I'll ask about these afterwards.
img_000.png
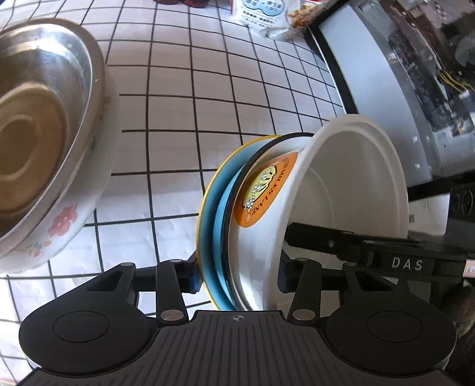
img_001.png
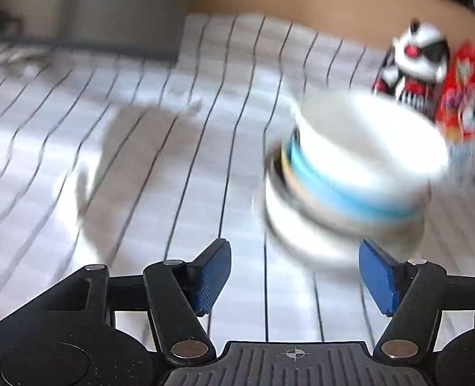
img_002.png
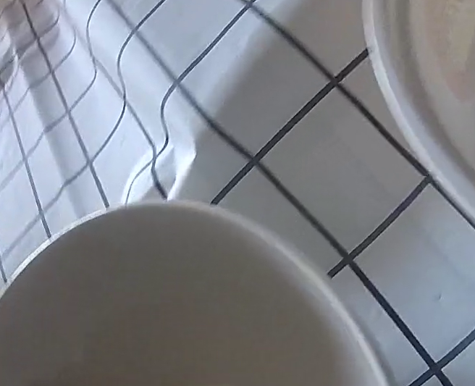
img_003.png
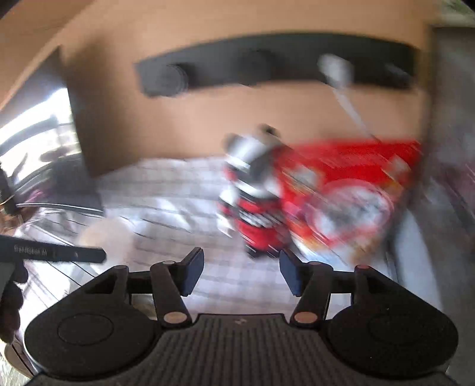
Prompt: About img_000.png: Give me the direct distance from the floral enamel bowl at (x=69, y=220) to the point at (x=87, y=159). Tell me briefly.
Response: Looks like 4.0 centimeters.

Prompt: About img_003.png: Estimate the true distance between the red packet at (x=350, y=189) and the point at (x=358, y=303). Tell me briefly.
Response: About 28.2 centimeters apart.

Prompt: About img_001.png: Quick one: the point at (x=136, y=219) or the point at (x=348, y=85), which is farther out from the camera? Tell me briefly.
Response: The point at (x=348, y=85).

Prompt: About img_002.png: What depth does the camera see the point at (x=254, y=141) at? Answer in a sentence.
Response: I'd estimate 20.4 centimeters.

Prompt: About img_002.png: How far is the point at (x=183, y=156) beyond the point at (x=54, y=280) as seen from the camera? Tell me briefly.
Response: Close to 6.3 centimeters.

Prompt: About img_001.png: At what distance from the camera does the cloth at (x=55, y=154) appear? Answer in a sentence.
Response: That's 37.7 centimeters.

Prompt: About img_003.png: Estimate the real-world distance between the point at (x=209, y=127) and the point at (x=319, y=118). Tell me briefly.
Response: Approximately 20.3 centimeters.

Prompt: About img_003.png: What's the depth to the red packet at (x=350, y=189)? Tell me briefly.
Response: 30.4 centimeters, roughly.

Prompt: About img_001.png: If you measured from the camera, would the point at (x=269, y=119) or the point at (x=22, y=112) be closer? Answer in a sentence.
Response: The point at (x=22, y=112) is nearer the lens.

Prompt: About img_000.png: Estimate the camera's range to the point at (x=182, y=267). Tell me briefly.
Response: About 9.6 centimeters from the camera.

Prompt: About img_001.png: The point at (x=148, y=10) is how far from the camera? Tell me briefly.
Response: About 45.7 centimeters.

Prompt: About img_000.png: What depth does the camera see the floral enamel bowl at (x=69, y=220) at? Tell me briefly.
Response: About 11.1 centimeters.

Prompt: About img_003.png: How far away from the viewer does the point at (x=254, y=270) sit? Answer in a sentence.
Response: It's roughly 40.4 centimeters from the lens.

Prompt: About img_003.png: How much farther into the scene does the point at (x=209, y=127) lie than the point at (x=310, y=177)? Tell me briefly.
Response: 11.3 centimeters.

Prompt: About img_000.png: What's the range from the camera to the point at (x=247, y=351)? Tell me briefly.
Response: 4.6 centimeters.

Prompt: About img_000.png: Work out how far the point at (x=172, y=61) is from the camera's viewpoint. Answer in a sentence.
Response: The camera is 20.7 centimeters from the point at (x=172, y=61).

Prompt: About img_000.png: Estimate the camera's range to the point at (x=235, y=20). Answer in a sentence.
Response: The point at (x=235, y=20) sits about 26.9 centimeters away.

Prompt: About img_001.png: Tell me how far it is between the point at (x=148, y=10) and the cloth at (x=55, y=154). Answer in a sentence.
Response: The distance is about 24.4 centimeters.

